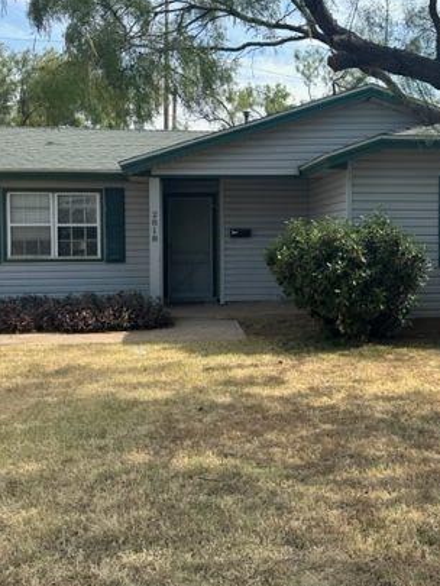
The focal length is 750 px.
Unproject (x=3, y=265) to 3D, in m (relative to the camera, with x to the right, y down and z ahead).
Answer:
(-3.81, -0.50, 13.39)

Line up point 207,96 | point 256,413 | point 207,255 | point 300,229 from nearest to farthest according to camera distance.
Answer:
point 256,413 < point 207,96 < point 300,229 < point 207,255

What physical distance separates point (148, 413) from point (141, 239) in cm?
784

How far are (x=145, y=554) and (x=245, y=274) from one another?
10.9 m

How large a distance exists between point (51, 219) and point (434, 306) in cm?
682

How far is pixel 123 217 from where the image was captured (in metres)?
13.7

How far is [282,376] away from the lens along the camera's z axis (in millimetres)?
7970

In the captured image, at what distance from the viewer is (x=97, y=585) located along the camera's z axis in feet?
11.1

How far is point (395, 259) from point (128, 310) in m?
4.36

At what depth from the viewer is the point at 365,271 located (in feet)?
31.3

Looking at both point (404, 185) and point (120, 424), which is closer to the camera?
point (120, 424)

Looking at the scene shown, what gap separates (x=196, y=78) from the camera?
292 inches

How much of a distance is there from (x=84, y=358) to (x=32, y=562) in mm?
5663

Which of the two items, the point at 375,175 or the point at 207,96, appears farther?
the point at 375,175

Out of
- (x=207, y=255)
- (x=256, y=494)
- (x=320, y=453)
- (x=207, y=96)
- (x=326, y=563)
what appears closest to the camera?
(x=326, y=563)

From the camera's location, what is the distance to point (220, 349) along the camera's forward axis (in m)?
9.61

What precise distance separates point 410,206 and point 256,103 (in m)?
23.3

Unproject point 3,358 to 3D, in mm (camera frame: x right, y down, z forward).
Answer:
(-2610, 778, 9235)

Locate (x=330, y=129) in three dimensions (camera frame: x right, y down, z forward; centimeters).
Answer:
(190, -281, 1264)

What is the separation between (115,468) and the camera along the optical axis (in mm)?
4915

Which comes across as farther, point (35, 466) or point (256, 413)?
point (256, 413)

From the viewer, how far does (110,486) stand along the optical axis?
4575 millimetres

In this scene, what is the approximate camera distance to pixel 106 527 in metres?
3.95
